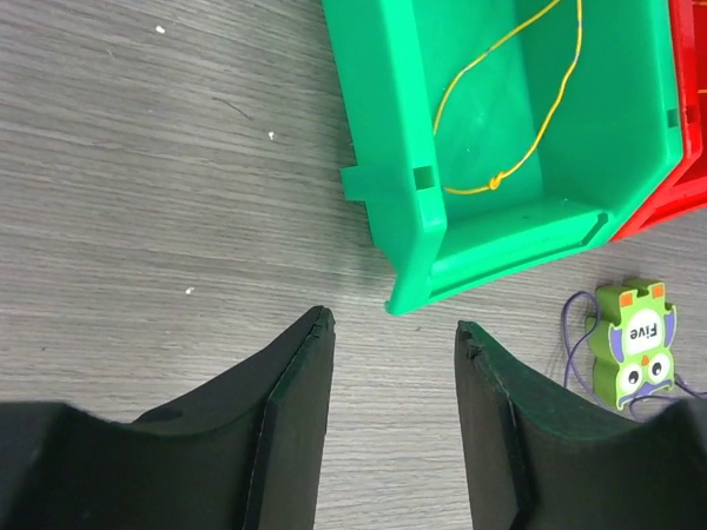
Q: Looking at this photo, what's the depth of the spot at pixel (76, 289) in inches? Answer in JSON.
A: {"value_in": 8.0}
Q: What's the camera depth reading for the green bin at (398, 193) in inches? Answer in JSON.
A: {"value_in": 6.7}
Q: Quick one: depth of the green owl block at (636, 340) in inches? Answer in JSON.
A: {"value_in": 10.9}
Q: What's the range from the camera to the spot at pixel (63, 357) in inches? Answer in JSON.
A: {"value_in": 8.0}
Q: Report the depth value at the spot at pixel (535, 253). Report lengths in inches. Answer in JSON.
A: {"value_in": 8.7}
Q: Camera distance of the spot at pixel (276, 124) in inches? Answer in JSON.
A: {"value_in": 8.6}
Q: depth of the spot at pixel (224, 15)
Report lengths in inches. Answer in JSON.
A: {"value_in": 8.2}
